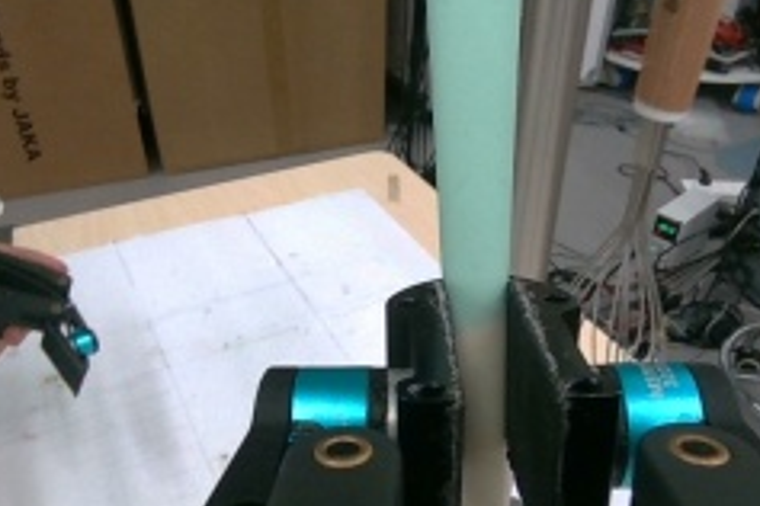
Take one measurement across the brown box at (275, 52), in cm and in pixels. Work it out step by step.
Actual size ≈ 73.3 cm
Endpoints: (139, 52), (383, 52)
Size in pixels = 383 - 139 = 244 px
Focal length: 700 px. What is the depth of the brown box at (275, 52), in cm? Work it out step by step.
Depth = focal length · actual size / size in pixels = 700 · 73.3 / 244 = 210.3 cm
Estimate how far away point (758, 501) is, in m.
0.061
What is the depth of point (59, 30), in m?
1.812
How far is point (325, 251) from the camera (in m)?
0.668
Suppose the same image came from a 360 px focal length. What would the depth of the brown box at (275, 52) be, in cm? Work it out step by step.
Depth = focal length · actual size / size in pixels = 360 · 73.3 / 244 = 108.1 cm
